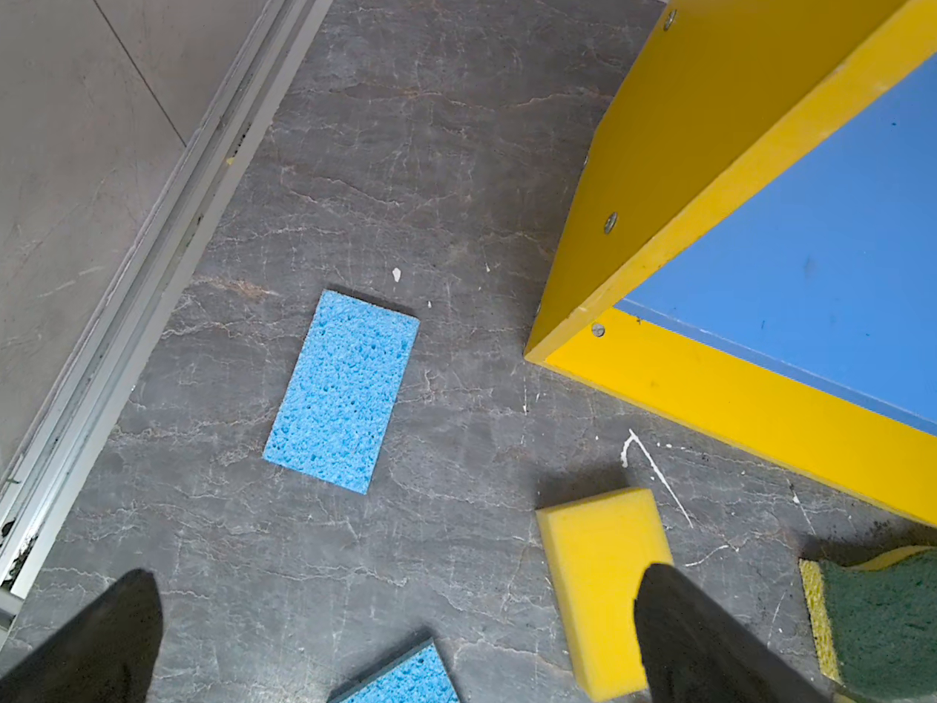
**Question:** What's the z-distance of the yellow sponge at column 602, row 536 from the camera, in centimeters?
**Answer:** 30.9 cm

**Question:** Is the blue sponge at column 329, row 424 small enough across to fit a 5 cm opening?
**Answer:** no

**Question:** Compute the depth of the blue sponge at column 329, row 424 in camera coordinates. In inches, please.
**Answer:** 13.5 in

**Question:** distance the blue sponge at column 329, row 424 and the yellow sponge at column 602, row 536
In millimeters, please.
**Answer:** 187 mm

